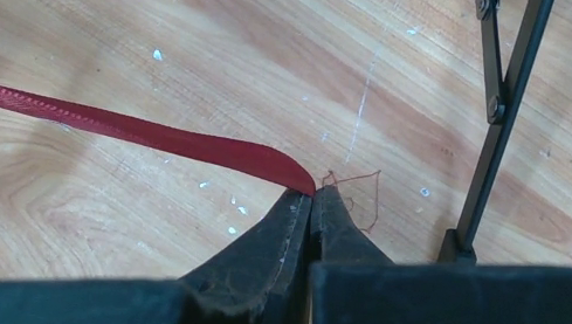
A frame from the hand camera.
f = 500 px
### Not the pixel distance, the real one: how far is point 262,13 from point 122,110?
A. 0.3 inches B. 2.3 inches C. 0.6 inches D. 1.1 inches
B.

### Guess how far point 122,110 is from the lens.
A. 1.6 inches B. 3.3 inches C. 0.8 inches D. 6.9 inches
D.

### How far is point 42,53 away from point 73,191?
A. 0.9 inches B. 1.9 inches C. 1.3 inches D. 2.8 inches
B.

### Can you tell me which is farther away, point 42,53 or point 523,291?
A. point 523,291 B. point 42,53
B.

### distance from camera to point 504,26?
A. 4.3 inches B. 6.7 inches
B.

